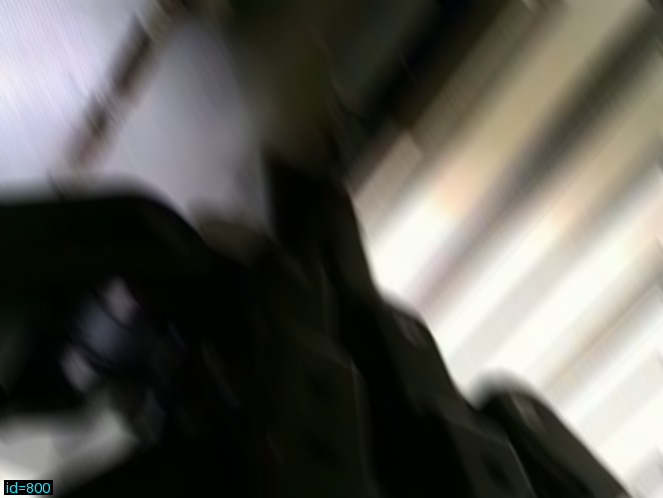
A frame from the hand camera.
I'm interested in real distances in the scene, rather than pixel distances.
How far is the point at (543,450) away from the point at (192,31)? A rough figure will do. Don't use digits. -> nine centimetres
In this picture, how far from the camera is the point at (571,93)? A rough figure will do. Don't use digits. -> sixteen centimetres
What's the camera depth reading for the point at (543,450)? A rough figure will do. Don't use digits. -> eleven centimetres
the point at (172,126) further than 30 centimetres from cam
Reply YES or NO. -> NO
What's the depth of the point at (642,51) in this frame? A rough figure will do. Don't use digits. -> sixteen centimetres
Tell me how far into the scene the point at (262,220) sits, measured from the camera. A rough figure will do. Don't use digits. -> fourteen centimetres
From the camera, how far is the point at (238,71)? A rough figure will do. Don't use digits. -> fifteen centimetres
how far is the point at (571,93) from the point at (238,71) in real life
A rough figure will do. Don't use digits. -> six centimetres
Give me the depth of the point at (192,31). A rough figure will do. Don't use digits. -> fourteen centimetres
